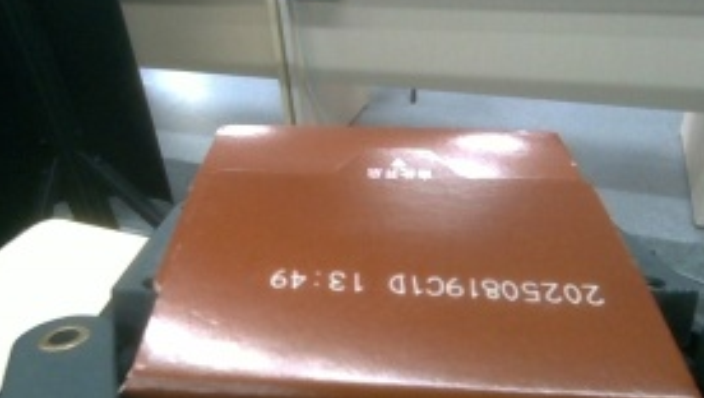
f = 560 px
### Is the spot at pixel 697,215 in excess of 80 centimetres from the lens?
yes

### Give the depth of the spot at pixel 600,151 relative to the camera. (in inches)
The spot at pixel 600,151 sits about 71.6 inches away.

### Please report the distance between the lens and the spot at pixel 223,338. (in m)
0.067 metres from the camera.

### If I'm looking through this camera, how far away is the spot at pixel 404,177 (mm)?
Depth: 91 millimetres.

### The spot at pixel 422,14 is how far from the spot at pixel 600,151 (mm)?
Estimated: 811 millimetres.

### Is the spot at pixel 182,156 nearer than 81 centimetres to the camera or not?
no

